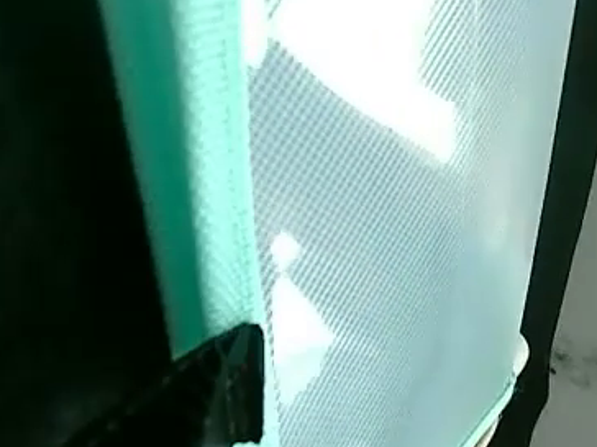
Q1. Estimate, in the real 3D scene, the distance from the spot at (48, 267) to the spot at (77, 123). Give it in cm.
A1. 2.5 centimeters.

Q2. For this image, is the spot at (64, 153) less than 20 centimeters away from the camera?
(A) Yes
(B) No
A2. A

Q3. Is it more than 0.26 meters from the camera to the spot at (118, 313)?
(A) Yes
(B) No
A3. B

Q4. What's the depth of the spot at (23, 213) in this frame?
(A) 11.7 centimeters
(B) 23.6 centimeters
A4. A

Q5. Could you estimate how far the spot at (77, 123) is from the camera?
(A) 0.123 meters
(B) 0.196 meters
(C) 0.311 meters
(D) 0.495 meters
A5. A

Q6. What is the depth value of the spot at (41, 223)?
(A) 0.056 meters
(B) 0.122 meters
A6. B

